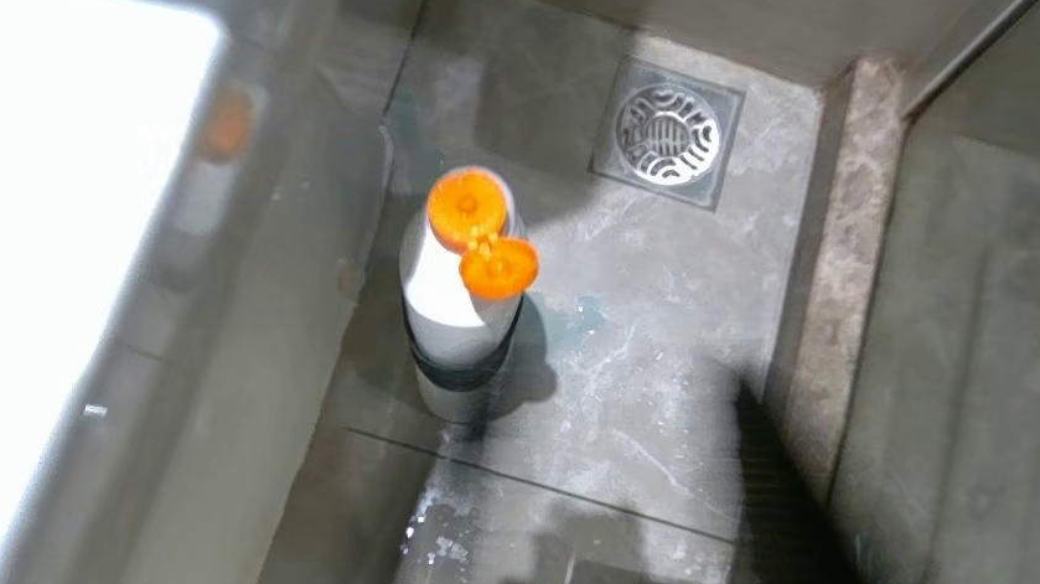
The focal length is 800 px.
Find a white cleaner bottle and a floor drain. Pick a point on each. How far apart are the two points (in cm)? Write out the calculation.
White cleaner bottle: at (470, 262), depth ≈ 30.8 cm
Floor drain: at (668, 125), depth ≈ 61.6 cm
Offset across the image ≈ 20.7 cm
Depth offset = 61.6 - 30.8 = 30.8 cm
Total distance = √(offset across the image² + depth offset²) = √(20.7² + 30.8²) = 37.1 cm
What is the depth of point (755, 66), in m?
0.623
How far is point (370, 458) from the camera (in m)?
0.553
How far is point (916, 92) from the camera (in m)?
0.562
